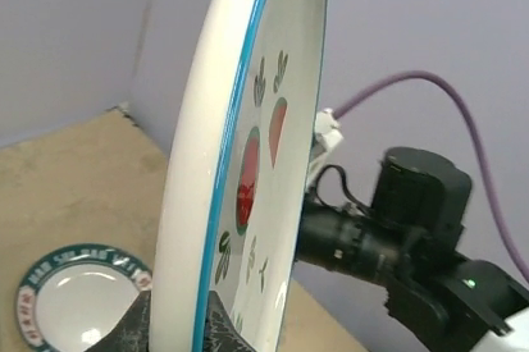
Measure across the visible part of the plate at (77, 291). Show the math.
True span: about 18.7 cm
Opposite edges: (26, 343), (120, 249)
Apparent span = sqrt((120 - 26)^2 + (343 - 249)^2) = 133 px
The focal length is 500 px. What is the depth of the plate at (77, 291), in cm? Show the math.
Distance from the camera = focal length * true span / apparent span = 500 * 18.7 / 133 = 70.3 cm
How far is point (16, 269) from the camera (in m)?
0.70
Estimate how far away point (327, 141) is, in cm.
42.1
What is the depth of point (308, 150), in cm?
26.3
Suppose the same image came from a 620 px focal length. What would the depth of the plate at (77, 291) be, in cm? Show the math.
Distance from the camera = focal length * true span / apparent span = 620 * 18.7 / 133 = 87.2 cm
